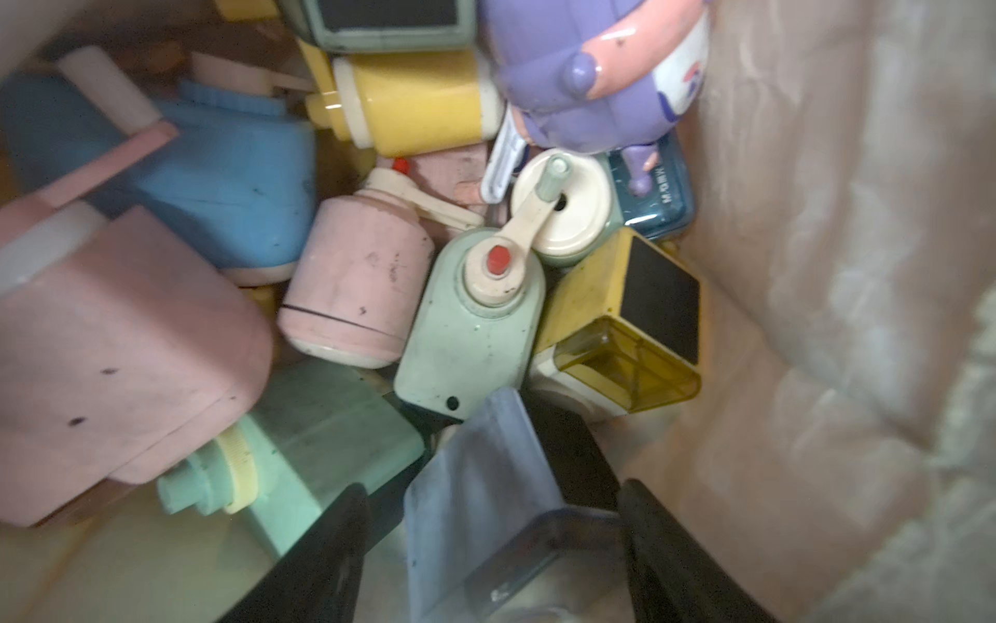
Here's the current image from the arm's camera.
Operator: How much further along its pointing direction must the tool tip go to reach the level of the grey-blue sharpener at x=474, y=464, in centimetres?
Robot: roughly 2.6 centimetres
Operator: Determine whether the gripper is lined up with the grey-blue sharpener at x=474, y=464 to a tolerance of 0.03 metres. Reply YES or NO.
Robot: YES
